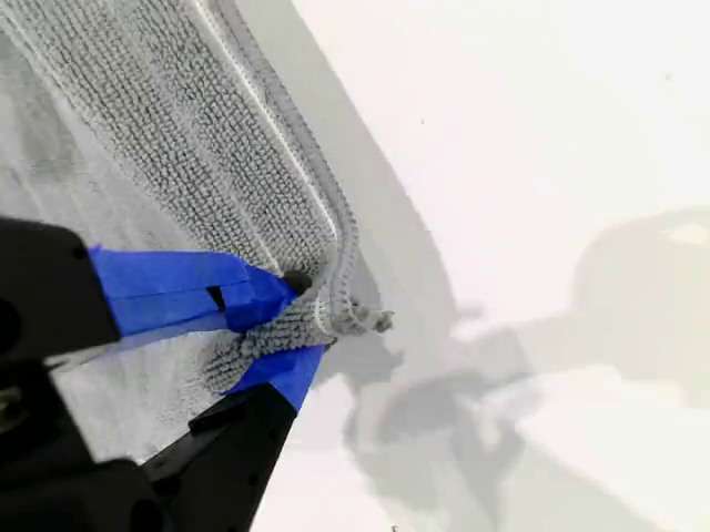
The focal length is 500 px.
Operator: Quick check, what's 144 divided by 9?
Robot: 144 divided by 9 is 16.
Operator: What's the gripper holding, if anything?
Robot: It's pinching the corner of a grey, towel-like cloth.
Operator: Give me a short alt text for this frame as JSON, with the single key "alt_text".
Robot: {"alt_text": "Wrist camera view of a black gripper with blue fingertips at the corner of a grey cloth on a white surface"}
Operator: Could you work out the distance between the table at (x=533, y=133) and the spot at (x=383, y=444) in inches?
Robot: 4.6
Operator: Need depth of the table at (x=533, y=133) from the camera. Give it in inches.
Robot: 6.0
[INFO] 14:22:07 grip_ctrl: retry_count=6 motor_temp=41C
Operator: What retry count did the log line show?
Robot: 6 retries
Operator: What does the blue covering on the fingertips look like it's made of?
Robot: Blue adhesive tape
